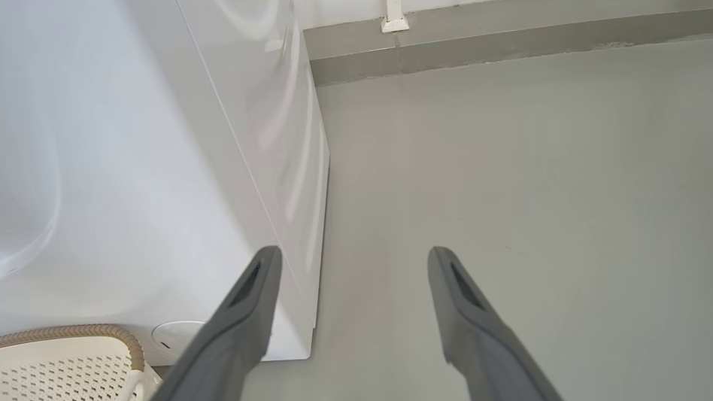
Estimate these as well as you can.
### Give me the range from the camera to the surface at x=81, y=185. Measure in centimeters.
In this image, the depth of the surface at x=81, y=185 is roughly 24.7 centimeters.

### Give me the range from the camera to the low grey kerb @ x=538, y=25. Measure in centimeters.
In this image, the depth of the low grey kerb @ x=538, y=25 is roughly 98.9 centimeters.

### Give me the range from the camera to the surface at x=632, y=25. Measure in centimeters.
In this image, the depth of the surface at x=632, y=25 is roughly 96.5 centimeters.

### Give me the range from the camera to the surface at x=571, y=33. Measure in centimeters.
In this image, the depth of the surface at x=571, y=33 is roughly 98.1 centimeters.

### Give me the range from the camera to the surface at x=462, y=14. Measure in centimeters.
In this image, the depth of the surface at x=462, y=14 is roughly 113.4 centimeters.

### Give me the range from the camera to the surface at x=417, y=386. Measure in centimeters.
In this image, the depth of the surface at x=417, y=386 is roughly 42.9 centimeters.

